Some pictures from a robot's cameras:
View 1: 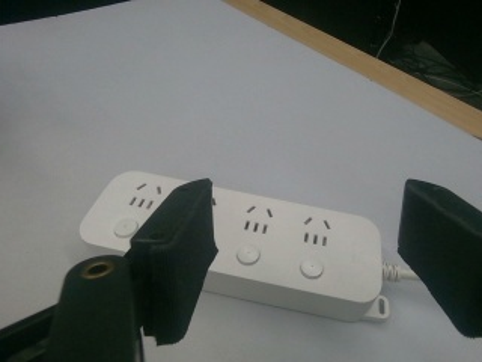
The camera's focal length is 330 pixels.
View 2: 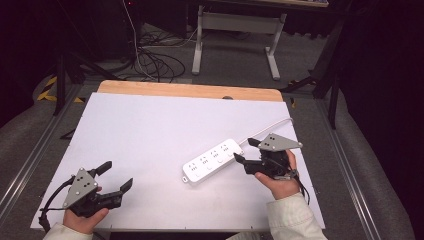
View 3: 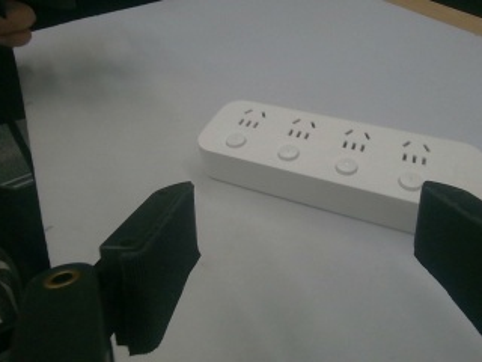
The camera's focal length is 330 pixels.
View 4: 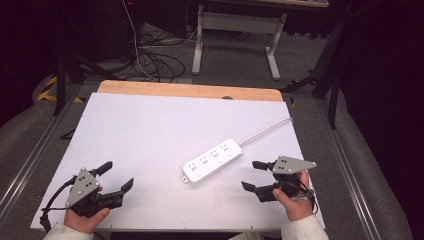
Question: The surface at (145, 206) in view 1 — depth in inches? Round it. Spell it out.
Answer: nine inches

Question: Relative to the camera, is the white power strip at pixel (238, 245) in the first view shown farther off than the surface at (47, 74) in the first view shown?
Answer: no

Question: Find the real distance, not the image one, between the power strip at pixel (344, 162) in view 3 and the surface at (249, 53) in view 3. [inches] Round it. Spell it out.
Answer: ten inches

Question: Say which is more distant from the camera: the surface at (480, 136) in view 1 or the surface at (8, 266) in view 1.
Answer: the surface at (480, 136) in view 1

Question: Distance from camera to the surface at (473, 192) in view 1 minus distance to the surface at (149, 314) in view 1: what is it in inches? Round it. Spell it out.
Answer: nine inches

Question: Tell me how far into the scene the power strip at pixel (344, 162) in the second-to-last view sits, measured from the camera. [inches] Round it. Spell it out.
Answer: nine inches

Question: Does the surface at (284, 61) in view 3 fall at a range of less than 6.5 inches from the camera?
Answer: no

